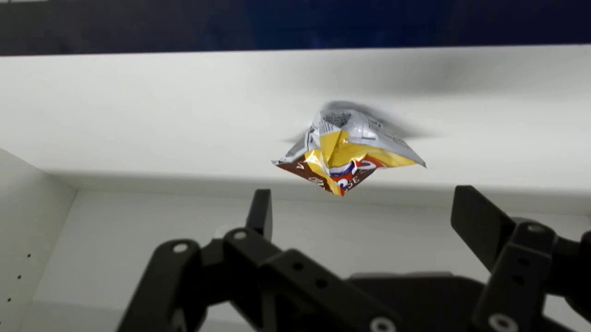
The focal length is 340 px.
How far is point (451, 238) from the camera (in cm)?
49.2
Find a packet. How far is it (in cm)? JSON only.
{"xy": [349, 144], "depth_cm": 30.1}
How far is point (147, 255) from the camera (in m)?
0.539
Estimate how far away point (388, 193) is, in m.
0.486
